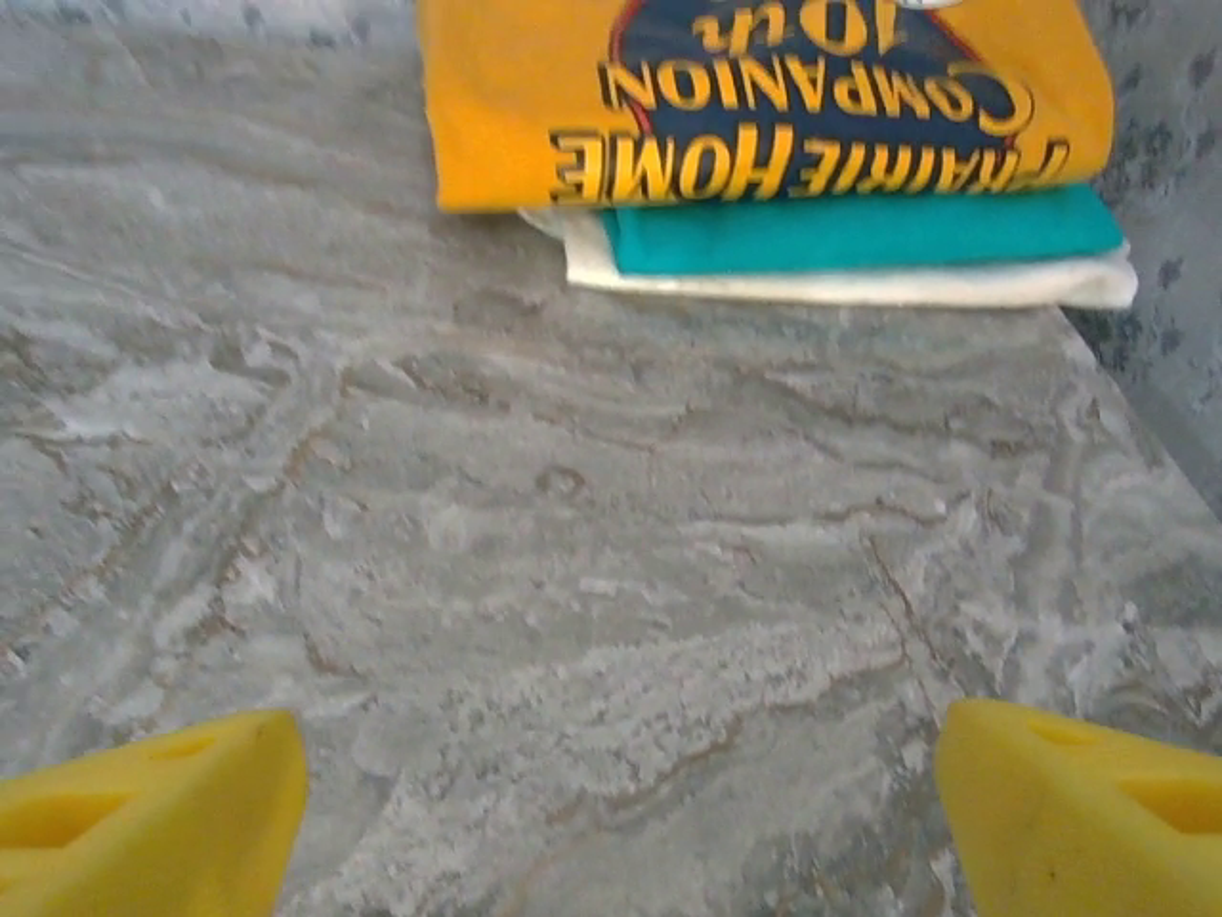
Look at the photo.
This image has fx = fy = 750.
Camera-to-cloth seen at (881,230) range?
28.7cm
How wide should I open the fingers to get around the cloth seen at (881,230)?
2.8cm
